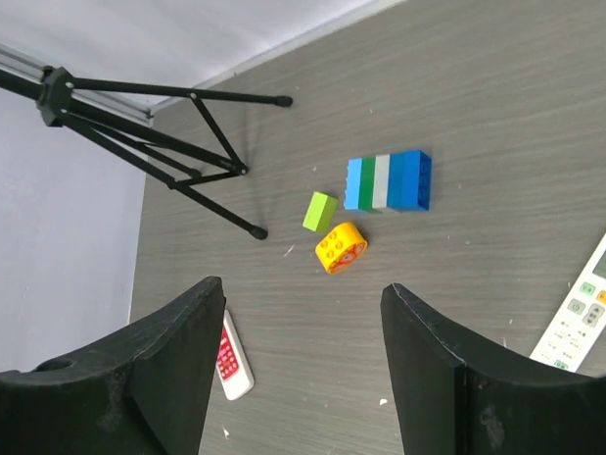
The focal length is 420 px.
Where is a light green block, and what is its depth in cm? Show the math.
Location: (324, 203)
Endpoints: (313, 231), (326, 195)
Apparent size = √((326 − 313)² + (231 − 195)²) = 38 px
Physical size ≈ 4.9 cm
Distance = focal length × physical size ÷ apparent size = 420 × 4.9 ÷ 38 = 54.2 cm
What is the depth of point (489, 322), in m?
0.431
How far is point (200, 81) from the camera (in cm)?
84.2
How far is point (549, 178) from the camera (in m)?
0.417
